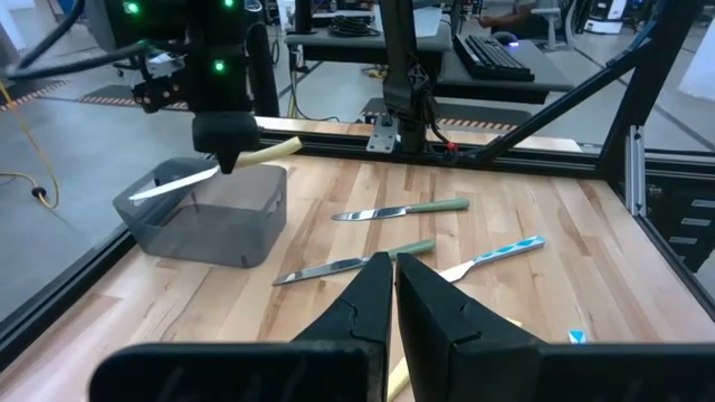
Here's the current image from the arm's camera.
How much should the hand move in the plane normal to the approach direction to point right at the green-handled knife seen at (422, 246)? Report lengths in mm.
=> 73 mm to the right and 165 mm down.
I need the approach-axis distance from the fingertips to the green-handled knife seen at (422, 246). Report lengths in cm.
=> 34.5 cm.
